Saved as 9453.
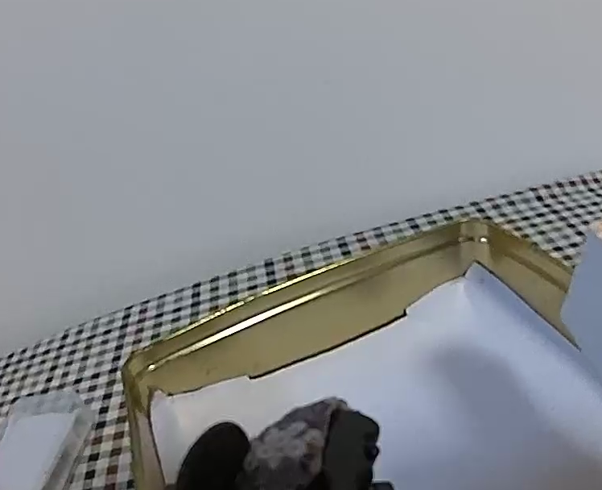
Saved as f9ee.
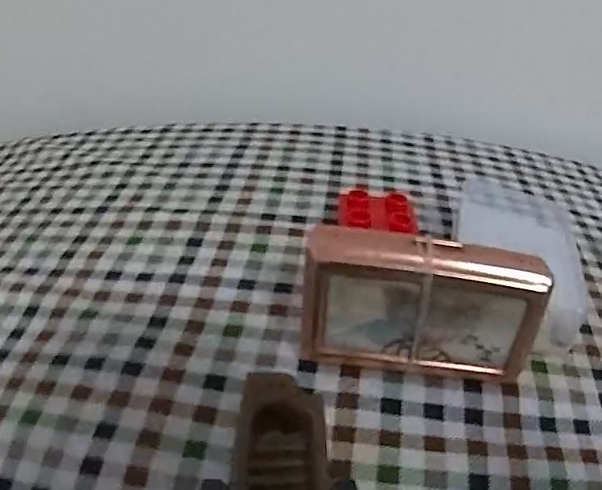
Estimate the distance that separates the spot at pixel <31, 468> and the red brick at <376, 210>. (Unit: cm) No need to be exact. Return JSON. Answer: {"estimate_cm": 16}
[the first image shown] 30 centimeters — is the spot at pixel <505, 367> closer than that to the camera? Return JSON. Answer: {"estimate": true}
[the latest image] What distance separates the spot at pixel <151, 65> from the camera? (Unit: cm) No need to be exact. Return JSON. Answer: {"estimate_cm": 31}
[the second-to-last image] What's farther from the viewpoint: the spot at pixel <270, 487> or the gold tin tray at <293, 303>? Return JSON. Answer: {"estimate": "gold tin tray at <293, 303>"}
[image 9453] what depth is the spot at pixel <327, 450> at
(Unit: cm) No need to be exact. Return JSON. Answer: {"estimate_cm": 10}
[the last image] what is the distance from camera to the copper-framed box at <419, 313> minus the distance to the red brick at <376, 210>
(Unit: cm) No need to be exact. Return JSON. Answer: {"estimate_cm": -6}
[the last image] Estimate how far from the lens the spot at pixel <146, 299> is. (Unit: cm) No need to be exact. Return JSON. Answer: {"estimate_cm": 18}
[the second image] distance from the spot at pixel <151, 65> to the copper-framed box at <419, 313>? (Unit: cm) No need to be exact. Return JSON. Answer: {"estimate_cm": 26}
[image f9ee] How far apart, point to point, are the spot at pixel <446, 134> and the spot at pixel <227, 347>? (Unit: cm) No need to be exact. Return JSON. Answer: {"estimate_cm": 23}
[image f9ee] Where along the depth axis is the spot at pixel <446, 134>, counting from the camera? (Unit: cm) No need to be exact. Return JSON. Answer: {"estimate_cm": 33}
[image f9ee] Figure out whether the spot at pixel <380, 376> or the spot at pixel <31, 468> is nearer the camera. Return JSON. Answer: {"estimate": "spot at pixel <31, 468>"}
